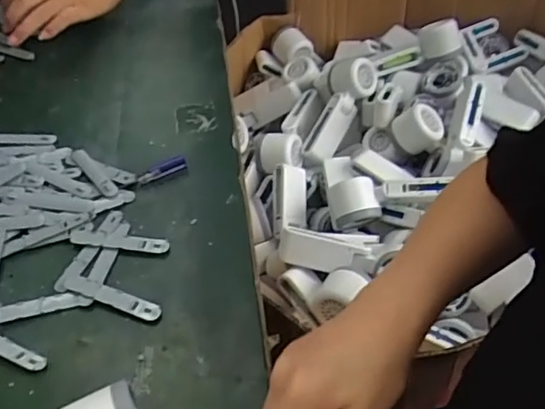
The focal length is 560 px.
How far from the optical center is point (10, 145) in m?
0.630

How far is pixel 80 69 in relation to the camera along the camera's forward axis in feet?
2.444

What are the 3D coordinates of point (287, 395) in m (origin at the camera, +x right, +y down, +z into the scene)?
(0.009, 0.106, 0.316)

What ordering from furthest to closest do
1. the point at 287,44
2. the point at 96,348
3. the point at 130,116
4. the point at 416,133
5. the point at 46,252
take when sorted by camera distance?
the point at 287,44 > the point at 416,133 > the point at 130,116 > the point at 46,252 > the point at 96,348

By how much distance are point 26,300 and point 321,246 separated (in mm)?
317

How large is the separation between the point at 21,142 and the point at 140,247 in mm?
229

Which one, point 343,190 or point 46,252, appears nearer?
point 46,252

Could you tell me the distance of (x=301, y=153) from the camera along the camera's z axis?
0.803 meters

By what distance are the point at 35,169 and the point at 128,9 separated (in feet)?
1.105

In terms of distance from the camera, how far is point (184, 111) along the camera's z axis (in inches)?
25.99

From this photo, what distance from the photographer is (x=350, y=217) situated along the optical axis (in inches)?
27.13

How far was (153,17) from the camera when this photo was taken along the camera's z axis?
81.6 cm

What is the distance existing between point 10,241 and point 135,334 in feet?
0.551

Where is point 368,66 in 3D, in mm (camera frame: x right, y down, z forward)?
(141, -203, 825)

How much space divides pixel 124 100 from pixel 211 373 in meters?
0.398

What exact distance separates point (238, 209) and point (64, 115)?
28.3 centimetres

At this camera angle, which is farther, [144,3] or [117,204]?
[144,3]

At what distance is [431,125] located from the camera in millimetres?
761

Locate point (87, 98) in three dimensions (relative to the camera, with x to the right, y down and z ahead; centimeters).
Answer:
(-23.4, -13.4, 70.2)

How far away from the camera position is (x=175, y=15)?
32.41 inches

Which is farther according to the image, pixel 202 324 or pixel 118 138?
pixel 118 138

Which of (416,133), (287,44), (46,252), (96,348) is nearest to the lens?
(96,348)

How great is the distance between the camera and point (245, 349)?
1.498ft
